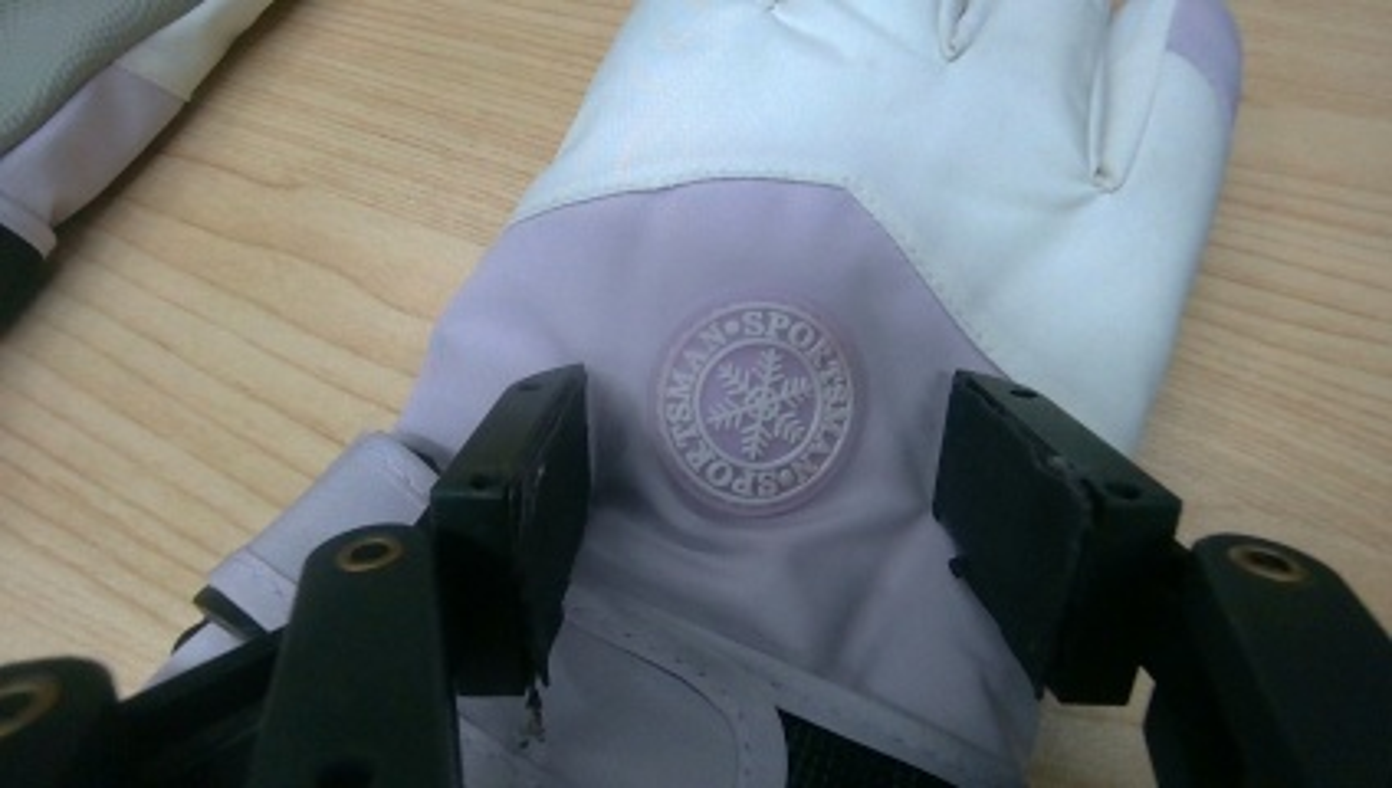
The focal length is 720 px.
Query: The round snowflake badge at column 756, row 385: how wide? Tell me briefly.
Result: Somewhere near 2.5cm.
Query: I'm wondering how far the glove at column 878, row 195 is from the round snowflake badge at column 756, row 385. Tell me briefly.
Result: 3.0cm
